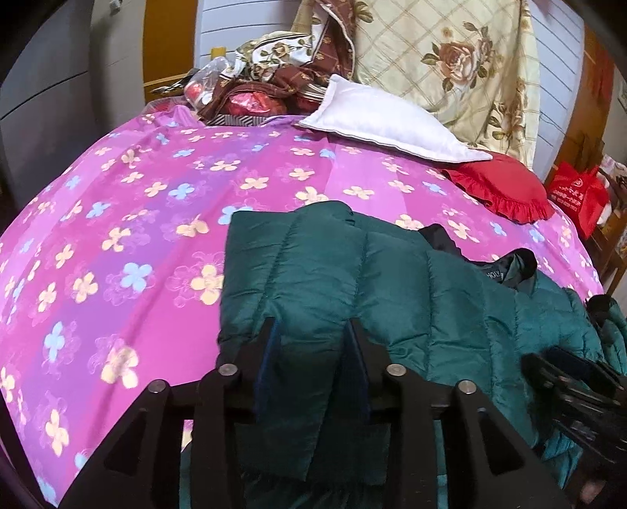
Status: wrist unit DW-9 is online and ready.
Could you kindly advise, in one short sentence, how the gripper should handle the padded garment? Please pinch a fold of the fabric gently and lift it slowly so that it doesn't snag or tear.
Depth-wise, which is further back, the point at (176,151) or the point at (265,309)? The point at (176,151).
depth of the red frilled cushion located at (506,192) That's 36.5 cm.
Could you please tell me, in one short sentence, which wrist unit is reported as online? The wrist unit reported as online is DW-9.
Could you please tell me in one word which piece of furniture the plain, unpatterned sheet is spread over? Patterned
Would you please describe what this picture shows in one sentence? Black gripper jaws are in front of a dark green quilted jacket lying on a bed with a pink and purple floral sheet, with pillows and folded fabrics towards the back.
